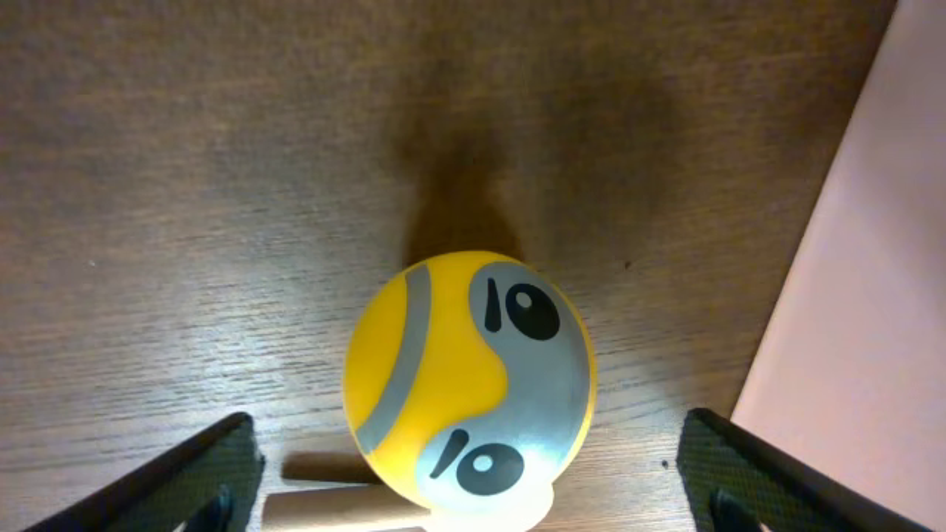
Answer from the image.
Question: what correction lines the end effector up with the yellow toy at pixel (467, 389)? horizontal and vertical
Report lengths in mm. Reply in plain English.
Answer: Correction is 0 mm left and 14 mm up.

